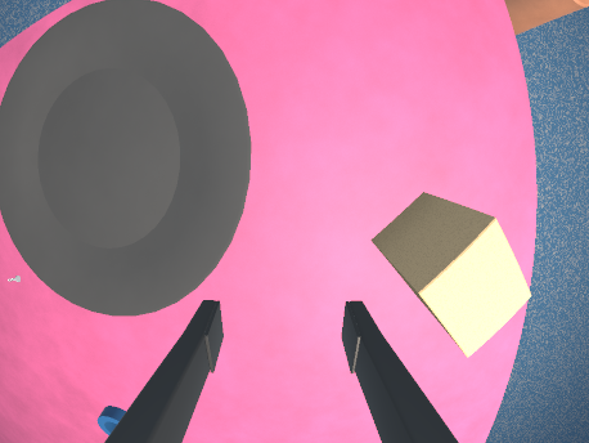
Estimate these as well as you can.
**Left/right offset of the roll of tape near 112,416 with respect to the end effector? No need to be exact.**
8 inches to the left.

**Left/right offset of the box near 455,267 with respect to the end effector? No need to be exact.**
3 inches to the right.

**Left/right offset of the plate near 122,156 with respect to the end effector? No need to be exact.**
5 inches to the left.

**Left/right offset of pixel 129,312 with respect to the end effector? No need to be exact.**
5 inches to the left.

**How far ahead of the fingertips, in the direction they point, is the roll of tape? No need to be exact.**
3 inches.

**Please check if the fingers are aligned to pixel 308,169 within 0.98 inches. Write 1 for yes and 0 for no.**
0

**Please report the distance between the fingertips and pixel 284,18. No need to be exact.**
8 inches.

